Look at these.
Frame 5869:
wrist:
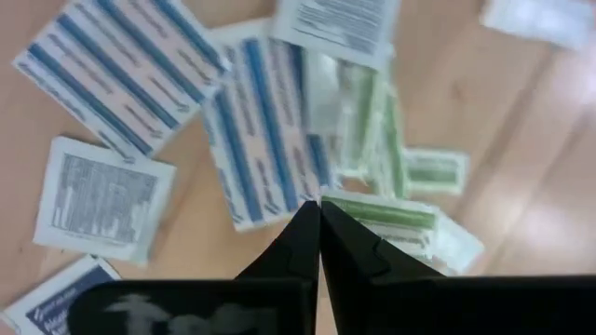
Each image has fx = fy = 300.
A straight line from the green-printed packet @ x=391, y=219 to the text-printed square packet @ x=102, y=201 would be fourteen centimetres long.
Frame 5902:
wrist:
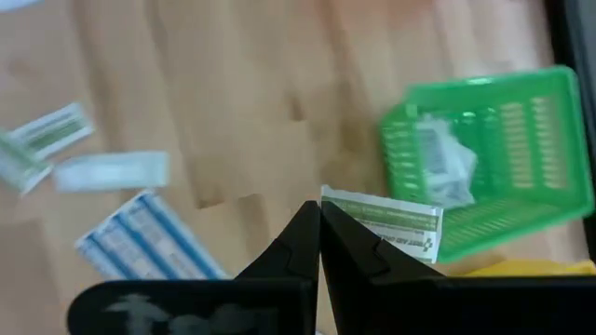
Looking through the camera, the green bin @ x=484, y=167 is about twenty-seven centimetres away.
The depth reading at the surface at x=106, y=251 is eighteen centimetres.
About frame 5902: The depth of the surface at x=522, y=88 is twenty-five centimetres.
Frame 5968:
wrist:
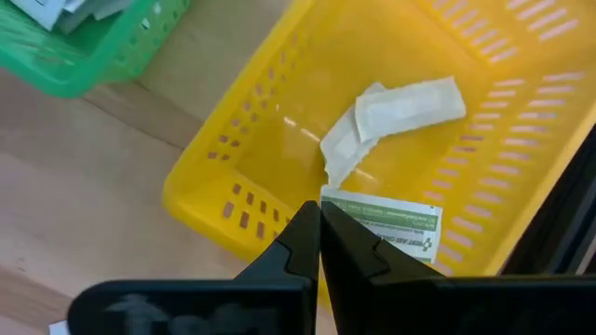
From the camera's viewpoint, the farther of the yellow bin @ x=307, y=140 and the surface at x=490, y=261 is the yellow bin @ x=307, y=140.
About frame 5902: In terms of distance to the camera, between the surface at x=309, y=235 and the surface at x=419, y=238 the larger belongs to the surface at x=419, y=238.
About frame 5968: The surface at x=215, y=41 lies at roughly fourteen centimetres from the camera.
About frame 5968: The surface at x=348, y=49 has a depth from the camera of fifteen centimetres.
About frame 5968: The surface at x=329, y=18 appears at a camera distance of fourteen centimetres.
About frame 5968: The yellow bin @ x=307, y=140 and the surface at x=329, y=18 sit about six centimetres from each other.
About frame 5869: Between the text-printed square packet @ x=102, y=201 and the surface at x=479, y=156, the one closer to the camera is the text-printed square packet @ x=102, y=201.
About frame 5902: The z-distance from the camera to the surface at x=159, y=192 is nineteen centimetres.
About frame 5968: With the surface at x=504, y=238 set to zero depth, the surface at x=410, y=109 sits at four centimetres.
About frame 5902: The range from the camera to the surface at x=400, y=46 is twenty-five centimetres.
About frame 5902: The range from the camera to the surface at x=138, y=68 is nineteen centimetres.
